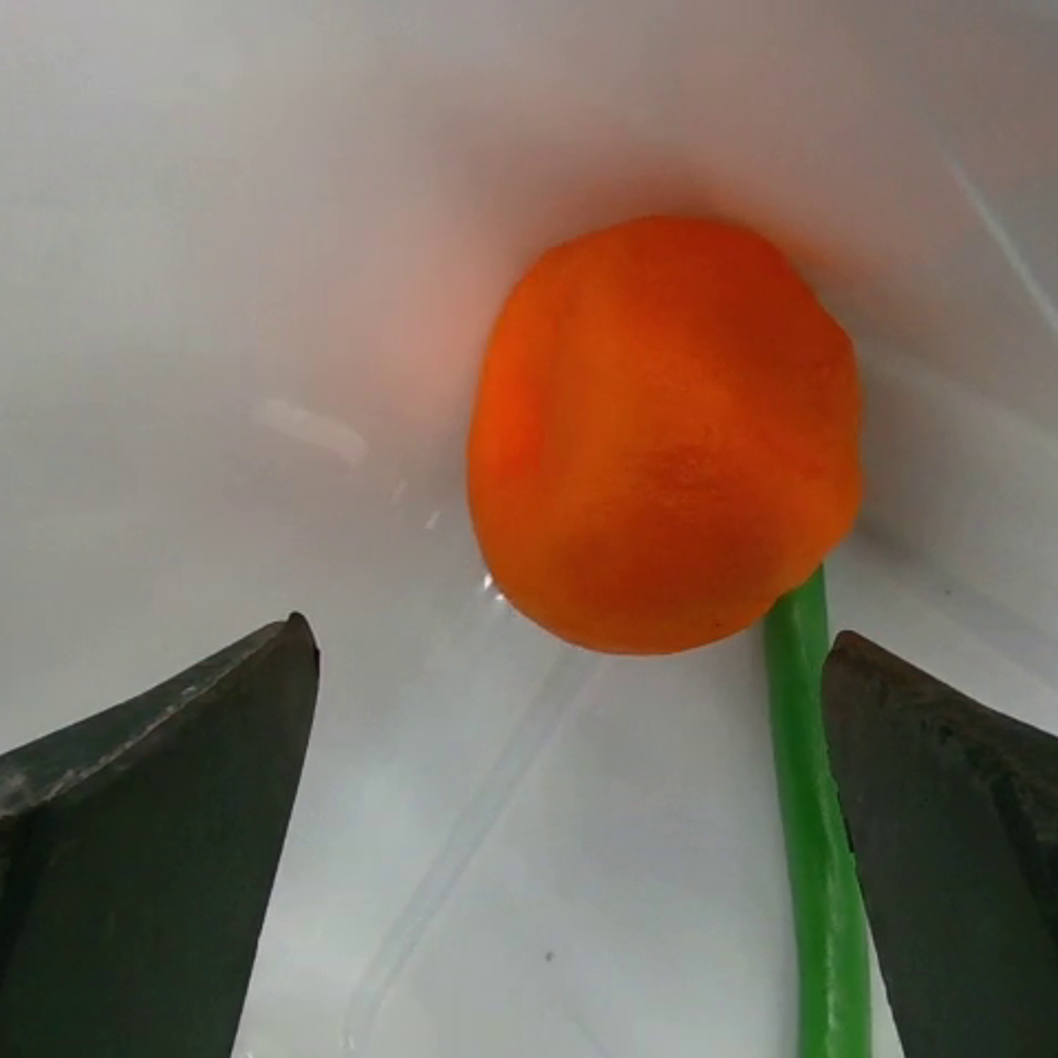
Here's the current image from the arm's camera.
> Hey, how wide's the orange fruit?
about 6.3 centimetres
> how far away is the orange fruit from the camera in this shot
about 13.7 centimetres
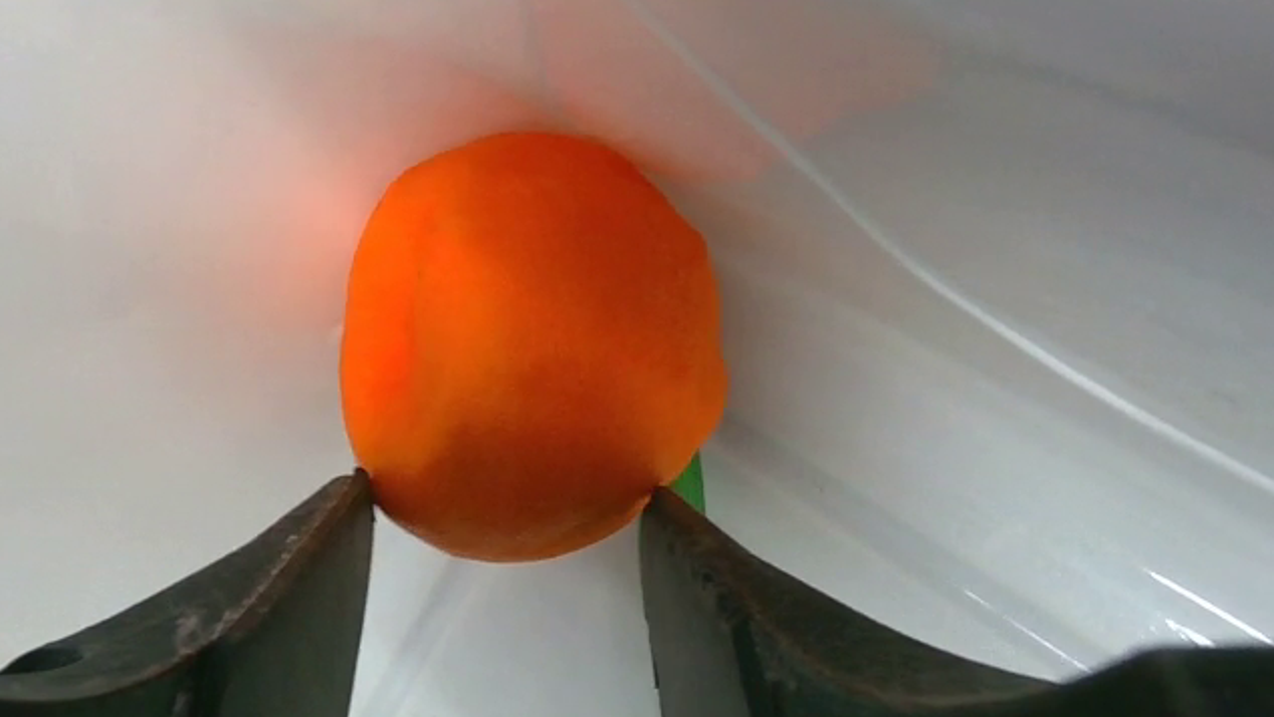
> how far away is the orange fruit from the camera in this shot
about 13.4 centimetres
